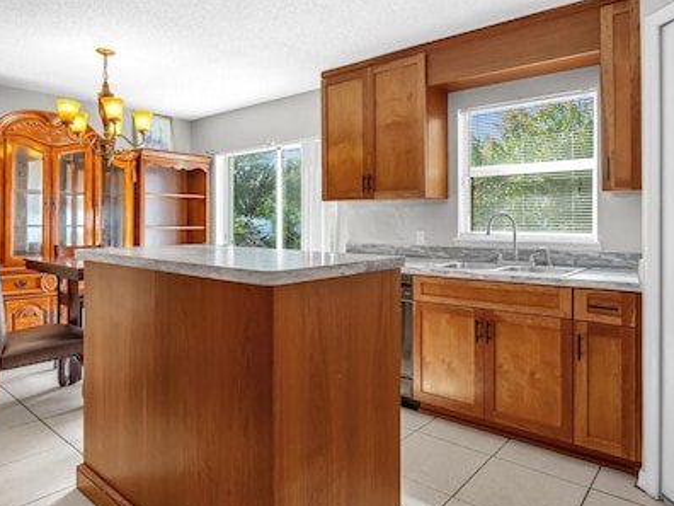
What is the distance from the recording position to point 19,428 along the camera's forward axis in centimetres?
291

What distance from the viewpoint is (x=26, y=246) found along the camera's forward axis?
4.20 meters

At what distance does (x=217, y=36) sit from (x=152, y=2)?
56 cm

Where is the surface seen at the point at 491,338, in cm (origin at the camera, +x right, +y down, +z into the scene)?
(85, 46, 276)

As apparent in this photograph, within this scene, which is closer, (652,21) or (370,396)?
(370,396)

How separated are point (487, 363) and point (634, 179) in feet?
4.04

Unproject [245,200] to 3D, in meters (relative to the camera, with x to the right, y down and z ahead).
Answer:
(-1.00, -0.59, 5.38)

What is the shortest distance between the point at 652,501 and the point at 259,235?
3.95 metres

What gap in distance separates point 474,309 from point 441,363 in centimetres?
41

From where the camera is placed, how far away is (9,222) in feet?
13.3

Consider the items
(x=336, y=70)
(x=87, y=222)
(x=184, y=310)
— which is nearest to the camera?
(x=184, y=310)

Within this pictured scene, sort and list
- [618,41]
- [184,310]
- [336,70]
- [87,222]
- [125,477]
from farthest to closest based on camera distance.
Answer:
[87,222]
[336,70]
[618,41]
[125,477]
[184,310]

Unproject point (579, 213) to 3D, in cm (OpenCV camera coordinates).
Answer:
(152, -25, 307)

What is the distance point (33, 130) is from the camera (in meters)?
4.10

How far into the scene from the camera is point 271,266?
143 centimetres

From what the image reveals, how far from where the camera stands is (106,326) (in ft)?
6.69

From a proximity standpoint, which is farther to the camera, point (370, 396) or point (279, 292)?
point (370, 396)

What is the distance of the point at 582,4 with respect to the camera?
2.63 meters

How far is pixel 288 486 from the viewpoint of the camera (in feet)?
4.72

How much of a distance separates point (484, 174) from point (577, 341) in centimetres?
140

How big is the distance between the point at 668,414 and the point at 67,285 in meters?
4.06

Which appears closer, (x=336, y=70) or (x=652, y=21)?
(x=652, y=21)

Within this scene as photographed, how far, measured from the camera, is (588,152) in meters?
3.01
